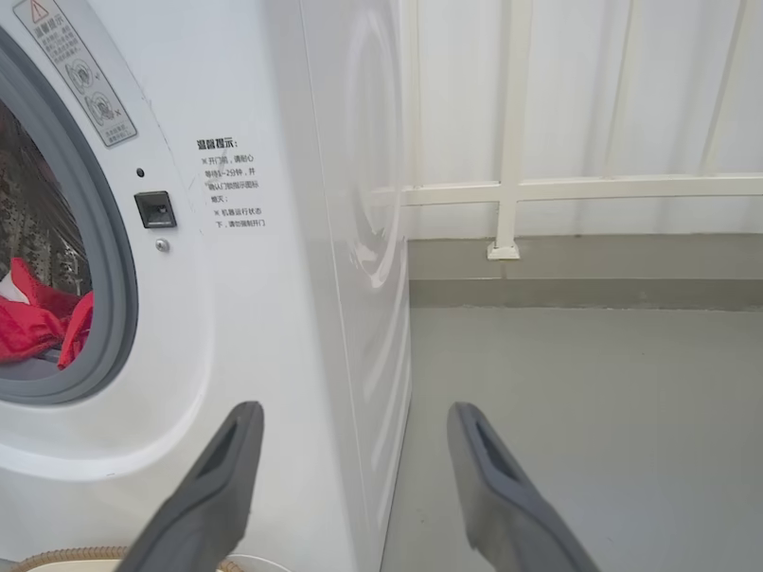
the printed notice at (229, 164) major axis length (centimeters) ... 4.3
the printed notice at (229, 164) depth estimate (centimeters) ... 22.1
